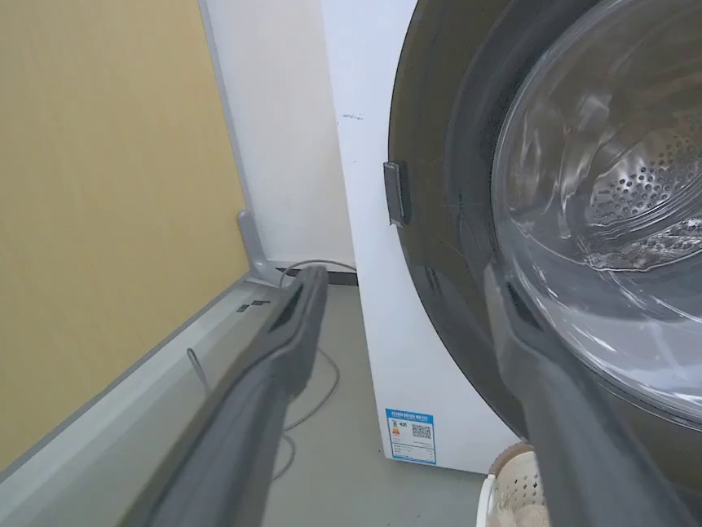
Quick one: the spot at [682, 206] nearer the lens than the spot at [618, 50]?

no

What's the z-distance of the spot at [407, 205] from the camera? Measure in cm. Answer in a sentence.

The spot at [407, 205] has a depth from the camera of 37.1 cm.

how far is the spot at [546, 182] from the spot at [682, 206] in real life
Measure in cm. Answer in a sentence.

The distance from the spot at [682, 206] to the spot at [546, 182] is 13.7 cm.

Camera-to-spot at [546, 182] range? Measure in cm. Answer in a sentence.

The spot at [546, 182] sits 37.5 cm from the camera.

